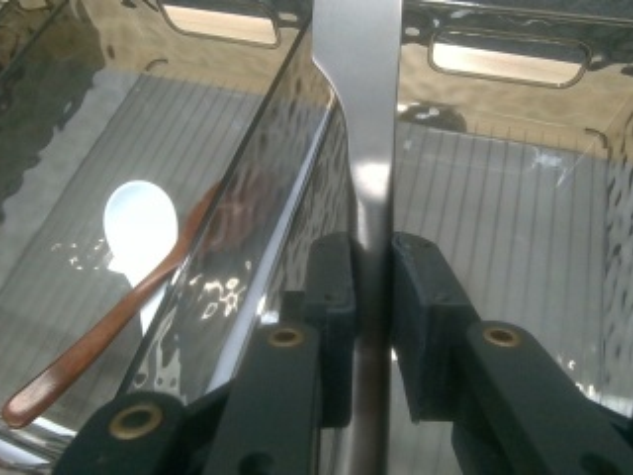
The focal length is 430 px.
the steel knife at [362, 119] depth (from camera) = 8.3 cm
pixel [477, 285] z distance from camera = 23.1 cm
pixel [14, 30] distance from viewpoint = 27.1 cm
sensor-to-pixel [495, 256] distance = 23.7 cm
estimated depth of pixel [143, 92] = 32.1 cm
